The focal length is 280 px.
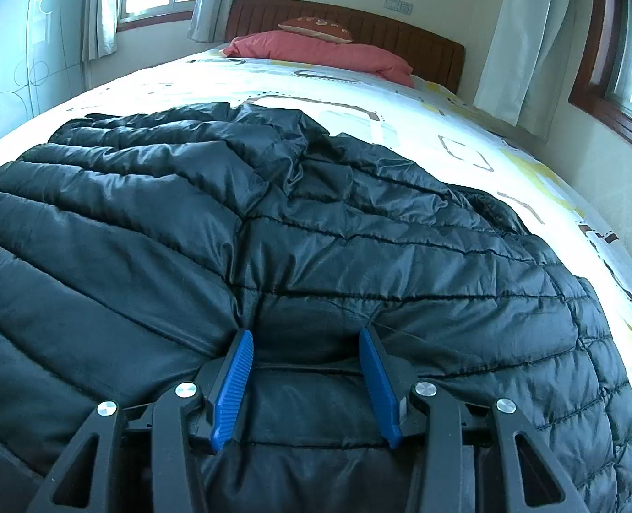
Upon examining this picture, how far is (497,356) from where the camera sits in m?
0.10

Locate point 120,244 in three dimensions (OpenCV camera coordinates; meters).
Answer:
(-0.078, -0.006, 0.093)

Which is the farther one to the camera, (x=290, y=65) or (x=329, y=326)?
(x=290, y=65)

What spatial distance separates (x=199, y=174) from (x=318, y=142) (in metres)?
0.09

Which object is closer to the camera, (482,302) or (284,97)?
(482,302)

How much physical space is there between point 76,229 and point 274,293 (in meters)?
0.10

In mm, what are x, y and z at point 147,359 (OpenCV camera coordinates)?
(-58, 35, 79)

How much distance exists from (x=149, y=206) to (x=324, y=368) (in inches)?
3.87

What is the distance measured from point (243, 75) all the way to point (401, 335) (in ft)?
2.52

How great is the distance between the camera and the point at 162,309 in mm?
90

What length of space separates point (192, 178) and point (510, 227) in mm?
222

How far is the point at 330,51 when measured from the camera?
3.278 feet

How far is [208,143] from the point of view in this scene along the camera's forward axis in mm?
132

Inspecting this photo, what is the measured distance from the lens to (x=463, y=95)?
1312mm

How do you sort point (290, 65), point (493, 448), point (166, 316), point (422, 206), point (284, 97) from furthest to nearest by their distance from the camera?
point (290, 65) → point (284, 97) → point (422, 206) → point (166, 316) → point (493, 448)

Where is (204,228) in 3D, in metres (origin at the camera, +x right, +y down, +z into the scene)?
(-0.046, -0.012, 0.110)

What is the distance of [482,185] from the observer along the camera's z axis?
13.41 inches

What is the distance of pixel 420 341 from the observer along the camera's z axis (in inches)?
4.27

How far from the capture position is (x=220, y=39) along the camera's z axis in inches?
50.39

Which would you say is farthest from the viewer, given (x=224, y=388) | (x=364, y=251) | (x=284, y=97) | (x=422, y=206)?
(x=284, y=97)

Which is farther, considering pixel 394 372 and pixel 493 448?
pixel 394 372

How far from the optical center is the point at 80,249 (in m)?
0.09

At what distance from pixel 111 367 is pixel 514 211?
0.29 meters
